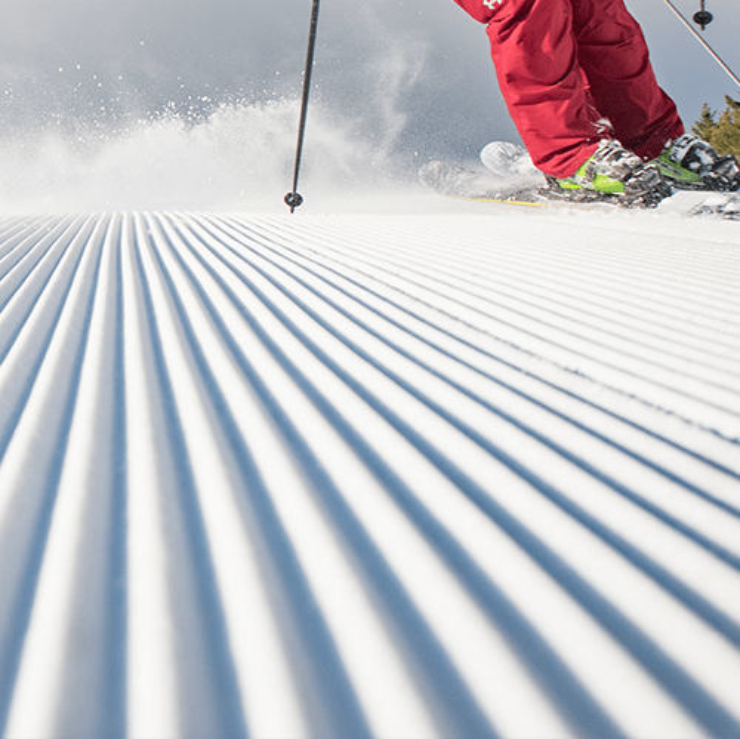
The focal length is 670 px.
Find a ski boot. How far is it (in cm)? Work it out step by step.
Location: (611, 179)
Endpoints: (548, 181), (662, 179)
Apparent size = sqrt((662 - 548)^2 + (181 - 179)^2) = 114 px
Real size ≈ 29.0 cm
Depth = focal length * real size / apparent size = 670 * 29.0 / 114 = 170.4 cm
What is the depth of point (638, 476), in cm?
65.7
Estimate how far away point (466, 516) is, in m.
0.626
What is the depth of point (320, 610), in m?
0.587
